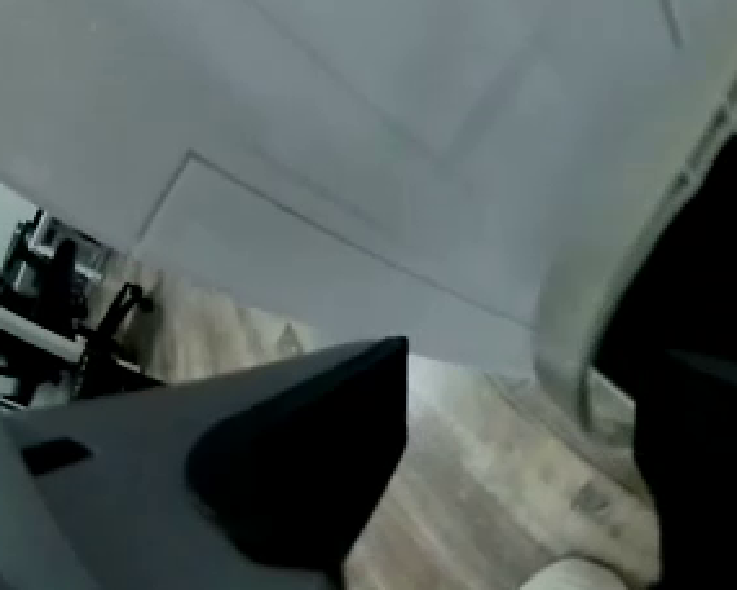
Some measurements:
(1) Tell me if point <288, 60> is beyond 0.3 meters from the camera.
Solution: nope
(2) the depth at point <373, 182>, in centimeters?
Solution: approximately 16 centimeters
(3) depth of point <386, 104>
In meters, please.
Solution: approximately 0.14 meters
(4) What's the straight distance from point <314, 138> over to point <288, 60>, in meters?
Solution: approximately 0.03 meters
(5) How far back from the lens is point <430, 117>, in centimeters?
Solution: approximately 15 centimeters
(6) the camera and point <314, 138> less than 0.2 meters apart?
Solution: yep
